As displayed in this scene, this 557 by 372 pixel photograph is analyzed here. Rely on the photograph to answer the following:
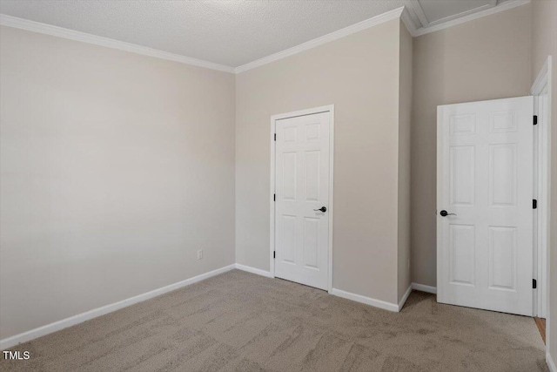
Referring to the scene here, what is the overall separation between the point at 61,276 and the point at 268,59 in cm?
335

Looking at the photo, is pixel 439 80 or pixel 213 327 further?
pixel 439 80

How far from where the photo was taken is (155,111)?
3.45 m

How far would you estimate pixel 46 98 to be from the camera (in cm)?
273

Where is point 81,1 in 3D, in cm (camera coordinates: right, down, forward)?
(-164, -153, 245)

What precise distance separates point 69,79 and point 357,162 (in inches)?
117

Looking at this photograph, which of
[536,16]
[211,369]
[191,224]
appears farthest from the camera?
[191,224]

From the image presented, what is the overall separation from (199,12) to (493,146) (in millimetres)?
3053

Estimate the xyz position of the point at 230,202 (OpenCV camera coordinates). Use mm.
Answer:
(-703, 241, 4293)

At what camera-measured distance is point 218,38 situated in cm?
325

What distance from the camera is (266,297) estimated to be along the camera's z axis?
130 inches

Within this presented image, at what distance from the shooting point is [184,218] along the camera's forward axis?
3754 mm

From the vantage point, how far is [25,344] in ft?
8.27

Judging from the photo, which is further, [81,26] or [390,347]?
[81,26]

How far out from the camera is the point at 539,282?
2.70 meters

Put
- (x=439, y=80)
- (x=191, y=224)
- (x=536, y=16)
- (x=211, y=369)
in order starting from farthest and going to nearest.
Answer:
(x=191, y=224)
(x=439, y=80)
(x=536, y=16)
(x=211, y=369)

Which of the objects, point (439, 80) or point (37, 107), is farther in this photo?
point (439, 80)

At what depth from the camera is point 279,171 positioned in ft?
12.7

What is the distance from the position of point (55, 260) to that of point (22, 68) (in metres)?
1.76

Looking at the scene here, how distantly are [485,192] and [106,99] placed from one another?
3.95 metres

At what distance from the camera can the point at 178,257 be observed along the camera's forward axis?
3.70 metres

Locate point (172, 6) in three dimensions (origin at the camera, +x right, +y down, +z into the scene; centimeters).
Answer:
(-93, -158, 260)

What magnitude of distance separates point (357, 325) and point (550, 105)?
7.35 ft
